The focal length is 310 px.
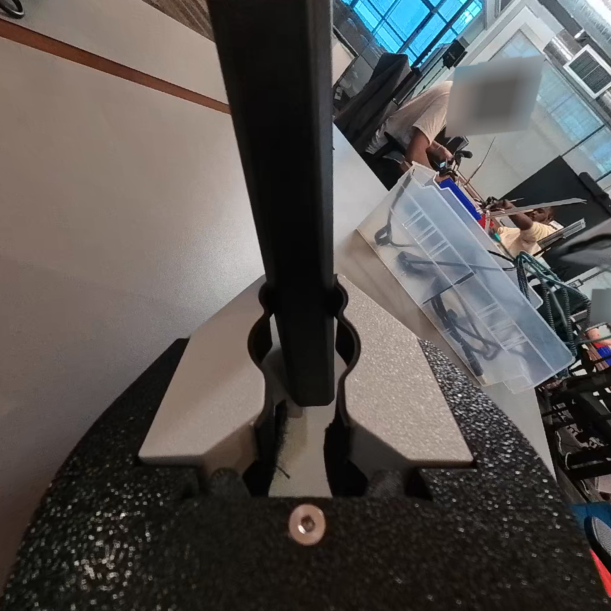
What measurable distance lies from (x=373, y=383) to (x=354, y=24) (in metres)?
6.145

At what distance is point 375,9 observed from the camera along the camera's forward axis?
4629 mm

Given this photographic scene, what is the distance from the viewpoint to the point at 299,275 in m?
0.105

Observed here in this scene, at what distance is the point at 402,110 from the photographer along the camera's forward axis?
1818 mm

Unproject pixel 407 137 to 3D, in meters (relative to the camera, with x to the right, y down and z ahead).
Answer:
(0.609, -0.994, 1.872)

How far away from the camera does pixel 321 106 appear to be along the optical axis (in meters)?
0.071

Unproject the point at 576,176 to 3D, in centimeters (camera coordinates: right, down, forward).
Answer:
(398.1, -188.4, 462.8)

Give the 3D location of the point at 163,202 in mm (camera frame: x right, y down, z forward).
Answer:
(-91, -65, 200)

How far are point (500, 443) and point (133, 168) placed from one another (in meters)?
0.232

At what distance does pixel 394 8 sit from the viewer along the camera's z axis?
458.1 cm

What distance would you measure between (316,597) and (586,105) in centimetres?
738.5

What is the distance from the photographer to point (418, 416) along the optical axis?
0.071 metres

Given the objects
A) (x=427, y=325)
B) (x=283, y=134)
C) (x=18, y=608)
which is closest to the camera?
(x=18, y=608)

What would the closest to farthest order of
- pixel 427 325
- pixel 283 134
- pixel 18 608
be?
1. pixel 18 608
2. pixel 283 134
3. pixel 427 325

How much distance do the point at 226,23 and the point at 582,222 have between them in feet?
10.283

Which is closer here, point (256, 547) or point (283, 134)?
point (256, 547)

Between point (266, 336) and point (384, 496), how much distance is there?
0.064 meters

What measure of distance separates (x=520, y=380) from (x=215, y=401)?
41.6 cm

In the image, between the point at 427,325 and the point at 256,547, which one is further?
the point at 427,325

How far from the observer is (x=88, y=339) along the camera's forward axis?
4.94 inches

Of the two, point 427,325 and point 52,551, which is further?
point 427,325

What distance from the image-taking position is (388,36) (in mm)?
4698

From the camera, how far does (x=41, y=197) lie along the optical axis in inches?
5.76
